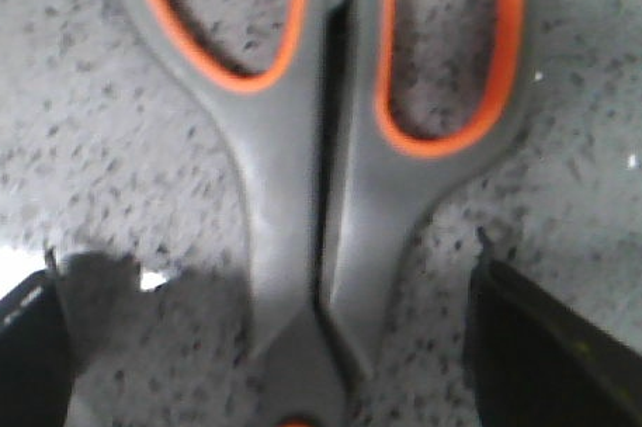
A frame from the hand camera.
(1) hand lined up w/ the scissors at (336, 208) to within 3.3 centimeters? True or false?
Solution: true
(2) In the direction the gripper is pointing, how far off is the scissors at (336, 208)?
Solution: Around 0.9 centimeters forward.
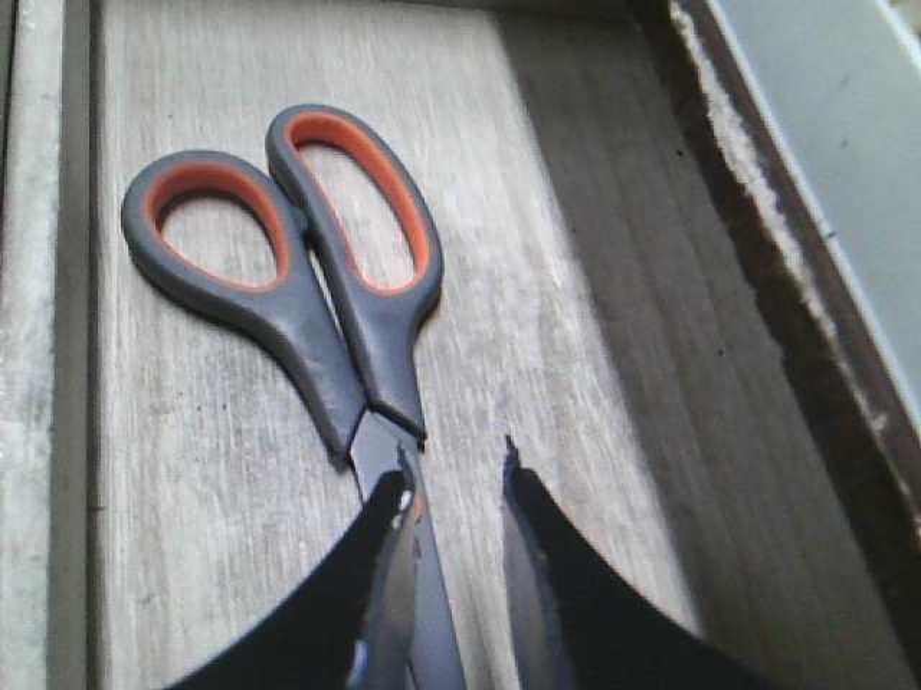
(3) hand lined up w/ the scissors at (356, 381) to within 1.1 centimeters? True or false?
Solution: false
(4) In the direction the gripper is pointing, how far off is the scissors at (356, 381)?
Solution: Around 6.0 centimeters forward.
